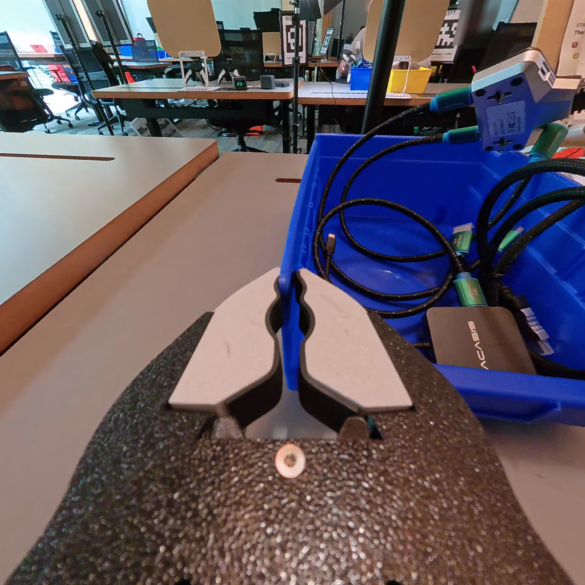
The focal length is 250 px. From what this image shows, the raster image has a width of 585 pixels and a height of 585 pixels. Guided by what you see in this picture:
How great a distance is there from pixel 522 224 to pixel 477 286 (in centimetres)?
8.6

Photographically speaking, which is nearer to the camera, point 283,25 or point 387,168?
point 387,168

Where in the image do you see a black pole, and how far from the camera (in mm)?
[380,79], 640 mm

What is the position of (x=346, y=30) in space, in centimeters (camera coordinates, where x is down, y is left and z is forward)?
(-413.8, -85.0, 387.8)

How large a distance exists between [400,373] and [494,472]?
27 mm

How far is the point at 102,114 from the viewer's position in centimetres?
259.6

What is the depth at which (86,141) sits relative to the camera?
0.571 meters

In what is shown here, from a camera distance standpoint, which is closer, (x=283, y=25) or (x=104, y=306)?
(x=104, y=306)

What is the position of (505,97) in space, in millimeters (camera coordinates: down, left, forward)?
(-155, -169, 196)

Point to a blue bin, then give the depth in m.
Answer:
(411, 183), 0.324 m

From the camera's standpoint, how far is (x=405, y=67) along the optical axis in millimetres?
1330

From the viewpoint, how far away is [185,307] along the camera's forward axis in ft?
0.782

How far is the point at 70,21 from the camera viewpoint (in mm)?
1757

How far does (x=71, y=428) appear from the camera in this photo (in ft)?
0.530

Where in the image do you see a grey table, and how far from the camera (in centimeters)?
(158, 285), 26.2 centimeters

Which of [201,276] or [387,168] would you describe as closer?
[201,276]

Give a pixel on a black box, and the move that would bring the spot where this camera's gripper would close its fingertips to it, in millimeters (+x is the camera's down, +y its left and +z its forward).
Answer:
(481, 338), offset (44, -134, 31)

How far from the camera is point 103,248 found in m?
0.297

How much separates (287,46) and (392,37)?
188.5 centimetres

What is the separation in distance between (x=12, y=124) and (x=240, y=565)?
144.32 inches

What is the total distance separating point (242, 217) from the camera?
366 millimetres
